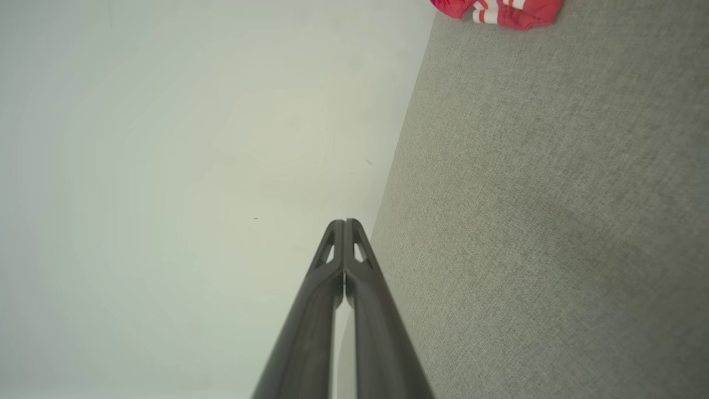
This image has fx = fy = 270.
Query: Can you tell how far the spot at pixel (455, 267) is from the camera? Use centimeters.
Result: Estimated at 23.0 cm.
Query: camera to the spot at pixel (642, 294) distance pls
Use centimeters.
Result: Somewhere near 10.7 cm.
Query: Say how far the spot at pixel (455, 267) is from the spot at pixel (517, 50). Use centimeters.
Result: ~17.1 cm
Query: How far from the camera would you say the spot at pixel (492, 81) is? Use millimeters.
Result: Around 217 mm.
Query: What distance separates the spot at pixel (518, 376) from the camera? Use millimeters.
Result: The depth is 157 mm.
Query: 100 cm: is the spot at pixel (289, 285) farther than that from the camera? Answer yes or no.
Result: No.
